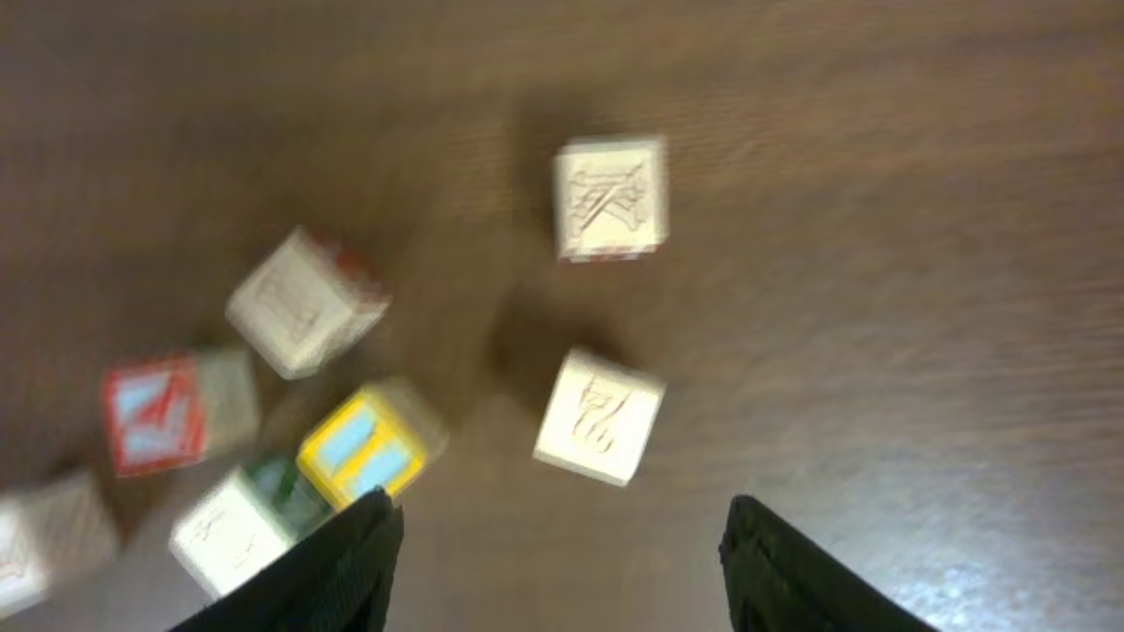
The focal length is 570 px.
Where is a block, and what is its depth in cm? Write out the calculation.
Location: (606, 397)
Opposite edges: (549, 402), (649, 435)
Size in pixels = sqrt((649 - 549)^2 + (435 - 402)^2) = 105 px
Physical size: about 3.1 cm
Depth = focal length * physical size / size in pixels = 570 * 3.1 / 105 = 16.8 cm
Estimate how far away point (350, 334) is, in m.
0.191
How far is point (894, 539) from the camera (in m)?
0.198
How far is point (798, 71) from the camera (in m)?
0.196
